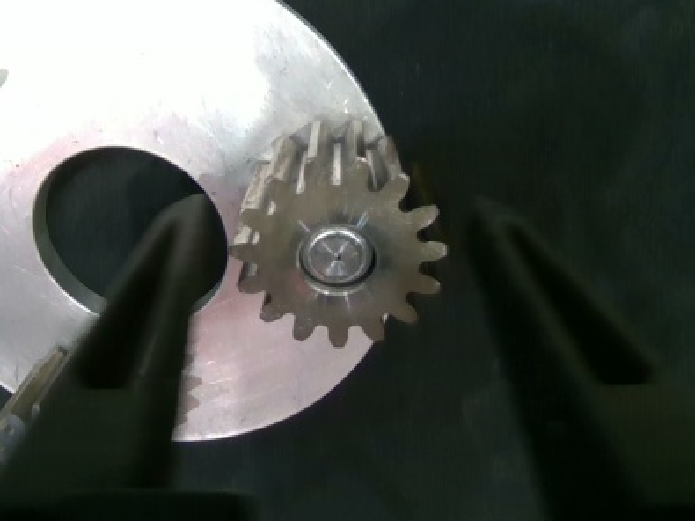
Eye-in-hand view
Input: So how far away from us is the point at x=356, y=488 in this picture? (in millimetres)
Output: 193
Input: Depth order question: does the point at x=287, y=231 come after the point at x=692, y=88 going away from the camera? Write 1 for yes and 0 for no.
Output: 0
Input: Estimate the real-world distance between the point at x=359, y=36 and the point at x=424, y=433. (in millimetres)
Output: 119
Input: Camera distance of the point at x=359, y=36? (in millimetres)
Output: 124
